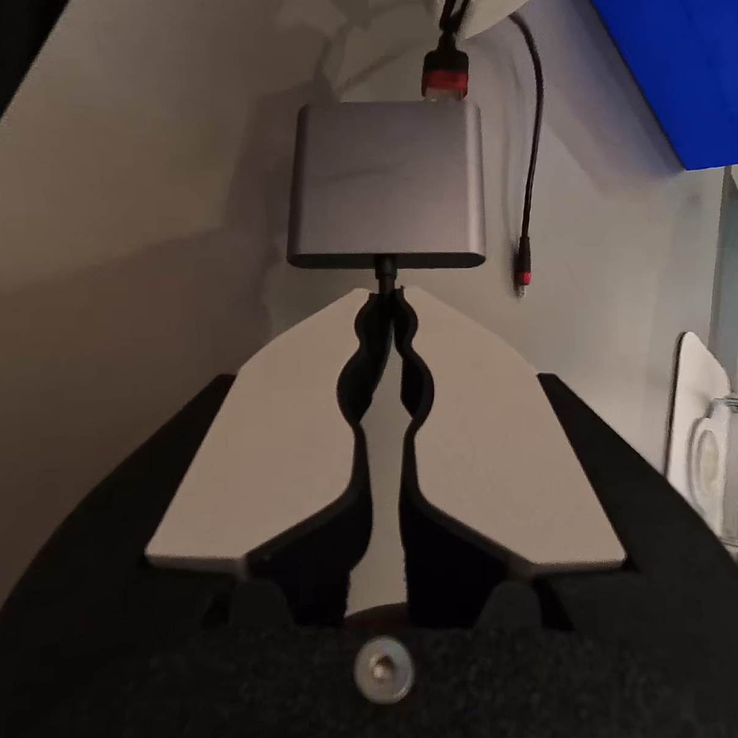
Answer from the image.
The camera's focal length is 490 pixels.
In the actual world, point 450,7 is how far from point 530,169, in centimetres? Just the number. -> 12.5
Find the real distance, not the image one, between point 471,511 and point 638,512. Report lengths in centimetres. Just the number. -> 2.4
Find the distance between point 80,152 and the camera. Report lengths in centimetres. Just the number. -> 13.1
